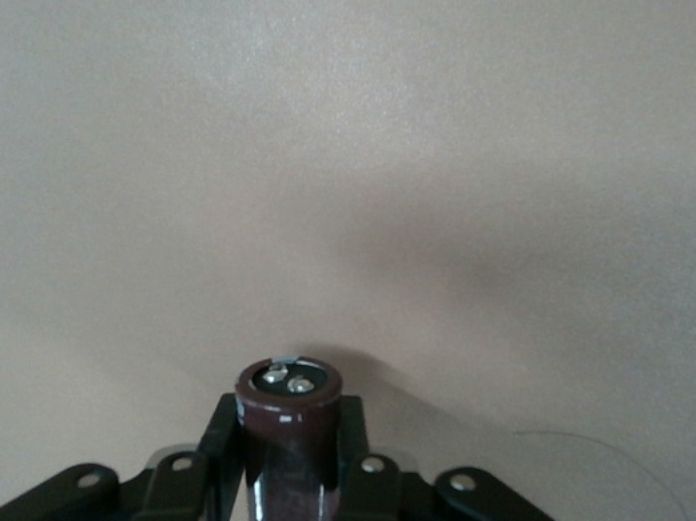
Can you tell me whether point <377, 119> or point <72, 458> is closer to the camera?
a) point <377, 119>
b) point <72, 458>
a
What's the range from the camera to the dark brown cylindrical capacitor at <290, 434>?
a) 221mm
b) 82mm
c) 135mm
c
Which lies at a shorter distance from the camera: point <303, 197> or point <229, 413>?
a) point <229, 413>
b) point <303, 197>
a
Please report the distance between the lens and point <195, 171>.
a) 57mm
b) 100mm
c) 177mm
c
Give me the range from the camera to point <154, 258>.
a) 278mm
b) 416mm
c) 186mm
c
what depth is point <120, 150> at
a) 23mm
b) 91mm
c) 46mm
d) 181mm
d
